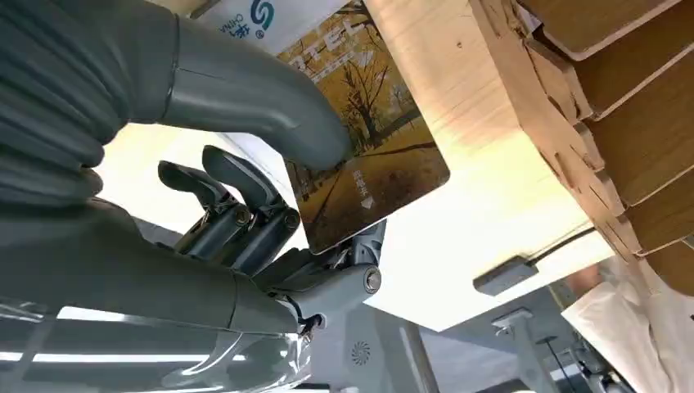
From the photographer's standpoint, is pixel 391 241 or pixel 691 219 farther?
pixel 391 241

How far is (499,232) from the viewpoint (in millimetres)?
384

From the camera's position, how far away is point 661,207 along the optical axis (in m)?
0.159

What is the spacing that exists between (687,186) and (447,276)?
0.301 m

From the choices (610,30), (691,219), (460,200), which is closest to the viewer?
(610,30)

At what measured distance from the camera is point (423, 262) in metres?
0.400

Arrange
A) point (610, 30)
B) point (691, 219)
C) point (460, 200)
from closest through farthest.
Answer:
point (610, 30), point (691, 219), point (460, 200)

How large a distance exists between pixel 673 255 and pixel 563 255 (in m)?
0.305

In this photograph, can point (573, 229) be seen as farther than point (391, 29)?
Yes

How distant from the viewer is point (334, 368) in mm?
1505

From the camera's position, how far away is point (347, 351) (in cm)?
148.8

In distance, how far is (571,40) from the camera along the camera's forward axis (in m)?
0.115

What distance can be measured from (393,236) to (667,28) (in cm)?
25.0

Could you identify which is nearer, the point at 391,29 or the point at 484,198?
the point at 391,29

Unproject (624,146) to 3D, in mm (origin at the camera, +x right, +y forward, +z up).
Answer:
(123, 156, 23)

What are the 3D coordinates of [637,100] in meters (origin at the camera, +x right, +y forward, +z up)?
(0.132, 0.159, 0.045)

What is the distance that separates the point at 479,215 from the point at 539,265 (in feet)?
0.558

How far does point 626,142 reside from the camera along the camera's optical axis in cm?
15.6

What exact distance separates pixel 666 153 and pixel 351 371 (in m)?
1.520

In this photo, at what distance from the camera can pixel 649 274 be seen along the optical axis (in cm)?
16.6

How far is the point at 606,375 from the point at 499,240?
1913mm

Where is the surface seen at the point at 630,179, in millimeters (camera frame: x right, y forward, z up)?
(120, 149, 8)

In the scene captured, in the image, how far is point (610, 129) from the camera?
0.163 m
